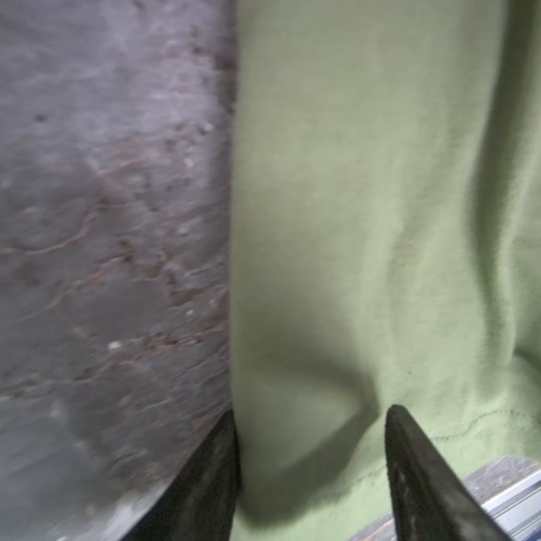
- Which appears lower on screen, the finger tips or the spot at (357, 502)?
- The spot at (357, 502).
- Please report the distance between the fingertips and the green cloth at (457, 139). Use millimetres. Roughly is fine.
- Approximately 92 mm.
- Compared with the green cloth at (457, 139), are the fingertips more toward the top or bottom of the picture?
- Bottom.
